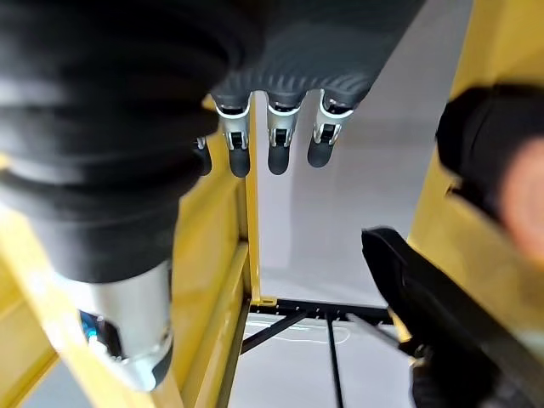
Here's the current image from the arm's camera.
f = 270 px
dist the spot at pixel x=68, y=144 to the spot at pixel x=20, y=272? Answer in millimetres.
88 mm
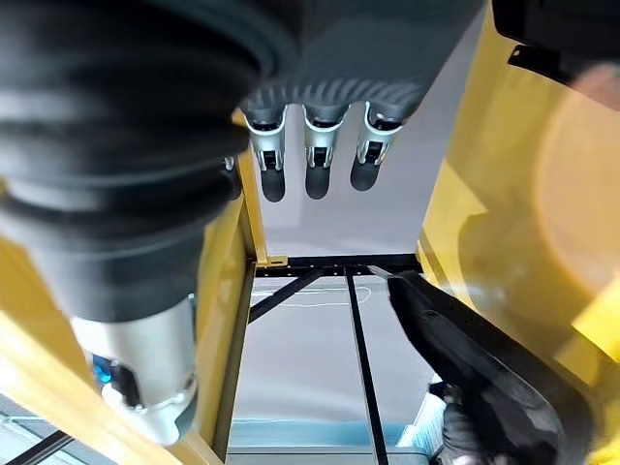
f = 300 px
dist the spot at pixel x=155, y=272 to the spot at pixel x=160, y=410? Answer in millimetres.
50 mm
